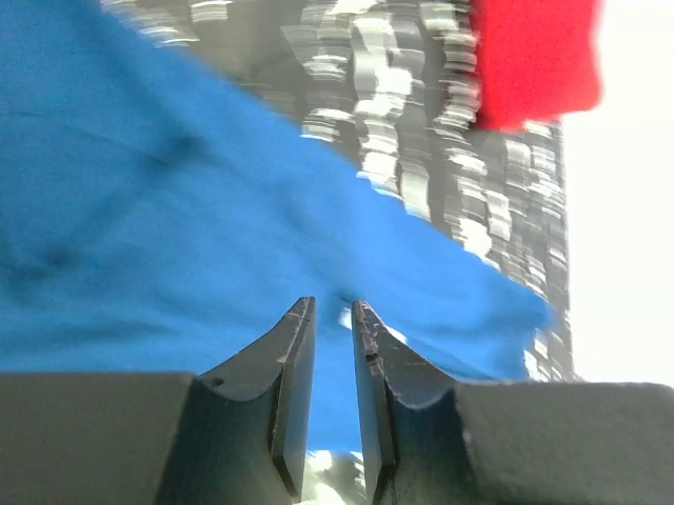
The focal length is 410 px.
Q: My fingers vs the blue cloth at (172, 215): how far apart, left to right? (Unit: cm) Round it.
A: Left: 9 centimeters.
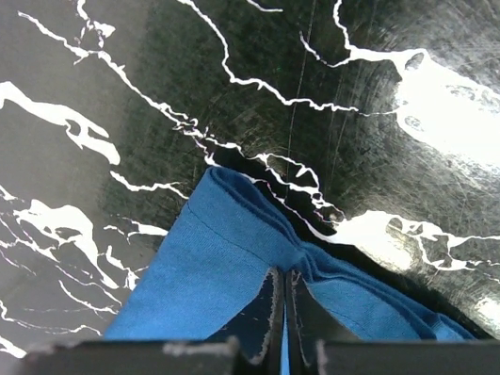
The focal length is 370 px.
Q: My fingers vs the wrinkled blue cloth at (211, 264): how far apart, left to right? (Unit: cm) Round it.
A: Left: 3 centimeters.
